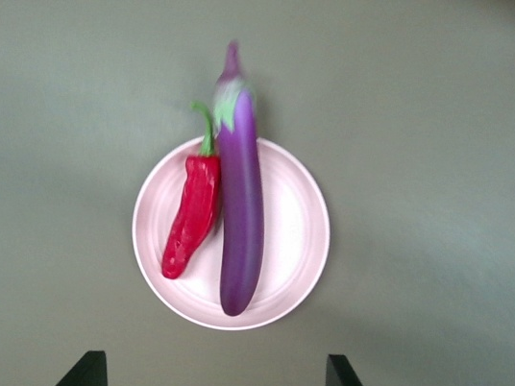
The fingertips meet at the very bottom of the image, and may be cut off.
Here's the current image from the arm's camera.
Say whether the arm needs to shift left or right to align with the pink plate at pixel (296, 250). Confirmed: right.
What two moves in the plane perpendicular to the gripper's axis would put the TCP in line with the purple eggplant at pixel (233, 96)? The gripper should go 0.005 metres right and 0.165 metres up.
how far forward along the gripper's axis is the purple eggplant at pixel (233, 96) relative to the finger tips Looks like 0.164 metres.
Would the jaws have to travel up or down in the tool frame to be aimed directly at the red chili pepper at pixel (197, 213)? It's up.
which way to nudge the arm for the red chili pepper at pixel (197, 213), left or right Left.
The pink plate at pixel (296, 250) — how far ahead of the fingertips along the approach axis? Close to 0.223 metres.
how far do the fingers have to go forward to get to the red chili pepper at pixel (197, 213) Estimated 0.199 metres.
